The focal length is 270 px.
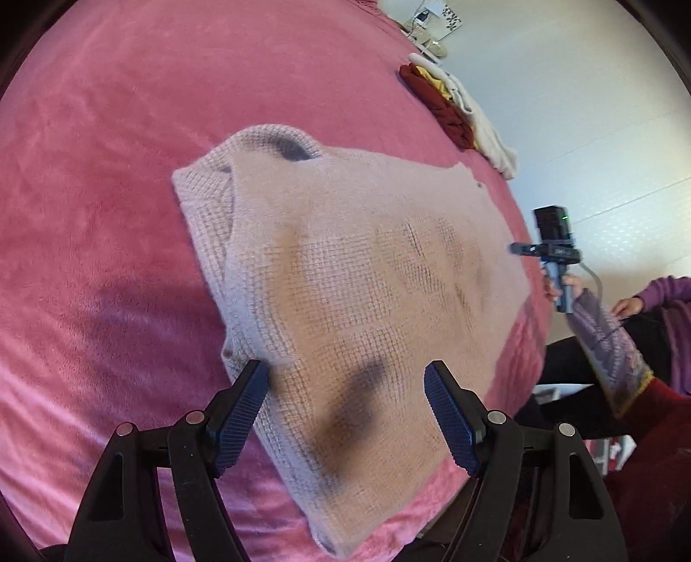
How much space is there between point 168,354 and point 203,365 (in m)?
0.017

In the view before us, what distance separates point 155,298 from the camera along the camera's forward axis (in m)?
0.098

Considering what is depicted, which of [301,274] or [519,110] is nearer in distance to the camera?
[301,274]

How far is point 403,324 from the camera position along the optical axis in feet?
0.508

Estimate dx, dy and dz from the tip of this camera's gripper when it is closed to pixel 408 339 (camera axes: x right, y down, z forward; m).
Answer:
(0.039, -0.005, 0.025)

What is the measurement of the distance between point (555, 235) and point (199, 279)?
19.62 inches

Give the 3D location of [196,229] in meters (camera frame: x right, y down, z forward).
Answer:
(-0.067, -0.028, 0.104)

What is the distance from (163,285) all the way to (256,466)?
98 mm

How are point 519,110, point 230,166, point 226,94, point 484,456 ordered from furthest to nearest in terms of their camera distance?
point 519,110, point 226,94, point 230,166, point 484,456

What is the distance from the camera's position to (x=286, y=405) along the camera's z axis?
0.100 m

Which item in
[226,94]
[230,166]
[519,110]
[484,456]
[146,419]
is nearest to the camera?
[484,456]

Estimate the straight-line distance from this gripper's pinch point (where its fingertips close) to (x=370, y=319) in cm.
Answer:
2.6

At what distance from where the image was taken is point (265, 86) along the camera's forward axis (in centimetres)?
16.9

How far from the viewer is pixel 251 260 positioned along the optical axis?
0.103 meters

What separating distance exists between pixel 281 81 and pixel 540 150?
5.453ft

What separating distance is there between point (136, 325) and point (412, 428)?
158 mm

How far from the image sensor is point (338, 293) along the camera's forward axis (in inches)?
5.09

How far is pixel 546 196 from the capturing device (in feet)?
3.785

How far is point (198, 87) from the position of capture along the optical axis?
0.130 m

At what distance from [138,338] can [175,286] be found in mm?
30

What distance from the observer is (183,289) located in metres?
0.106

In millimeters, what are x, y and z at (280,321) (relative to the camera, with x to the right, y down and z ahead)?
(-26, 13, 104)

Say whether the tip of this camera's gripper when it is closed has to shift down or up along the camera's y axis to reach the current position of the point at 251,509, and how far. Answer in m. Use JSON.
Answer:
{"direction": "down", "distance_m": 0.077}

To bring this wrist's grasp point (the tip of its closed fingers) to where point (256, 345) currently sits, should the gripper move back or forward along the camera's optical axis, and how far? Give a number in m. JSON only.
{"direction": "back", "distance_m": 0.029}

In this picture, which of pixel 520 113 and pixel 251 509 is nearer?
pixel 251 509

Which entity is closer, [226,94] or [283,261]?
[283,261]

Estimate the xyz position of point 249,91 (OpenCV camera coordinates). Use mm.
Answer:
(-76, -161, 158)
